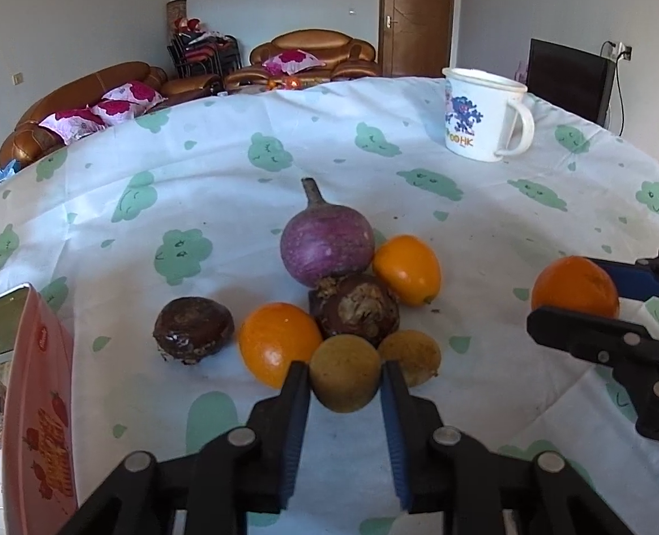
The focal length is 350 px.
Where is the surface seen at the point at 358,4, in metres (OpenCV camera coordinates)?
(0.289, -3.073, 3.159)

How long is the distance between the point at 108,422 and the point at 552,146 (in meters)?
0.506

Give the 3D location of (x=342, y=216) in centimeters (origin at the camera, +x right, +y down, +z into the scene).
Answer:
(0.7, -2.6, 17.9)

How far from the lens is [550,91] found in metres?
1.330

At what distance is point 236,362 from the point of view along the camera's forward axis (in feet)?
0.529

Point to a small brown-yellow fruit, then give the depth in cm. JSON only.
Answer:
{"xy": [345, 372], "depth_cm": 10.7}

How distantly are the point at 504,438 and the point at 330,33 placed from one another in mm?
4023

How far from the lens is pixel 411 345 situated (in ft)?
0.459

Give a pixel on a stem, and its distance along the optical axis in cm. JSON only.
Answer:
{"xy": [312, 192], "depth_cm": 19.2}

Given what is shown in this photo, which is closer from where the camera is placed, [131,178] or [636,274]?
[636,274]

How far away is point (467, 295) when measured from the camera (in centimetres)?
19.1

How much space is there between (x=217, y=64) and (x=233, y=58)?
0.965 ft

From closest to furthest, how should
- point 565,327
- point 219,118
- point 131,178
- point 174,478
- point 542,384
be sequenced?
point 174,478, point 565,327, point 542,384, point 131,178, point 219,118

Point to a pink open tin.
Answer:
[35, 406]

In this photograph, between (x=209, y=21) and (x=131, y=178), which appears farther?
(x=209, y=21)

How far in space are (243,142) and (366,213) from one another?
0.590 ft

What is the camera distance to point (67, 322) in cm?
17.9

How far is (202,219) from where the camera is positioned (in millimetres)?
263

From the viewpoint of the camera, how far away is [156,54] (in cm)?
305.2

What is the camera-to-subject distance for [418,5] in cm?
311.9
